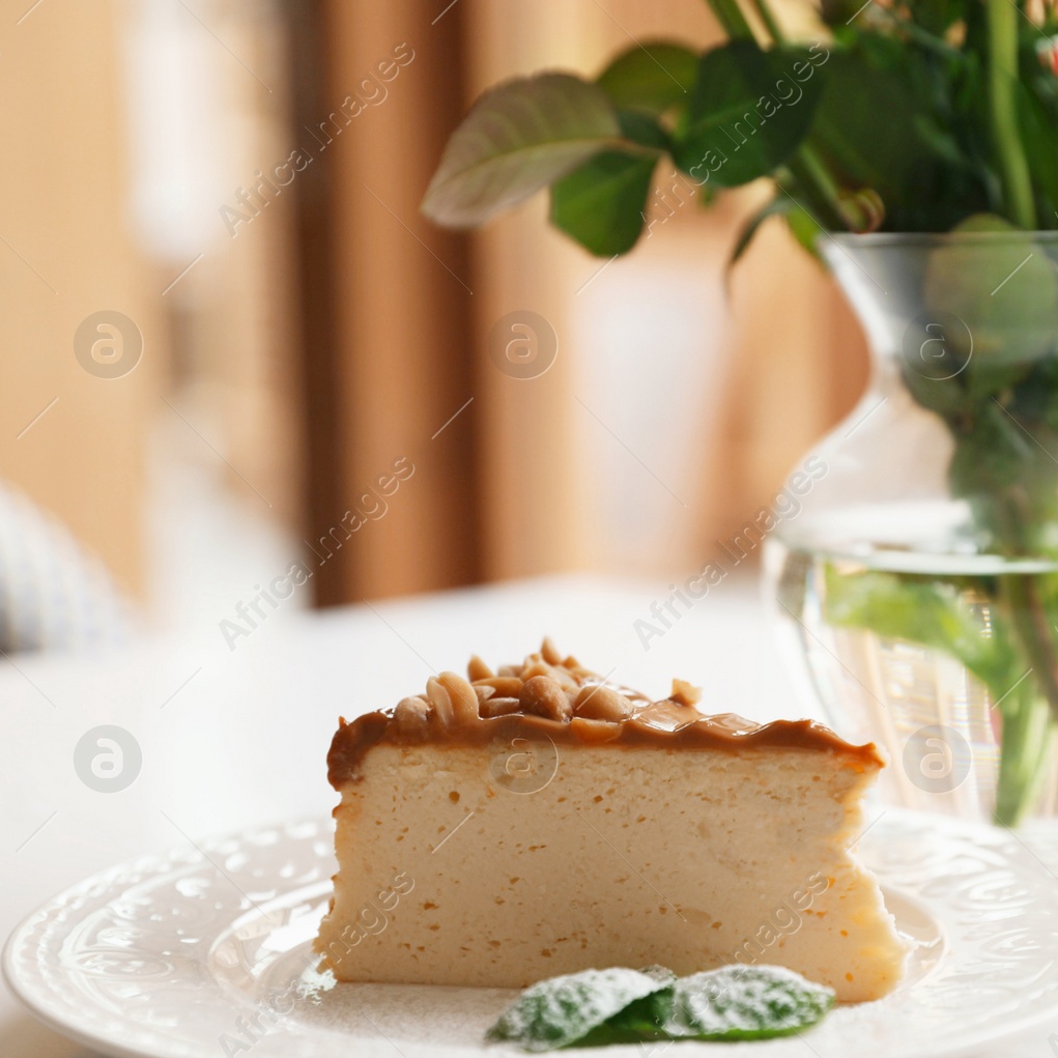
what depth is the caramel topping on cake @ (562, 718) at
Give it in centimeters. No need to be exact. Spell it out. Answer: Fifty-one centimetres
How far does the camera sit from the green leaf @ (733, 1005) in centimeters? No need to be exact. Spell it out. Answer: Forty-six centimetres
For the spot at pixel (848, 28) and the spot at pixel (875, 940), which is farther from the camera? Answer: The spot at pixel (848, 28)
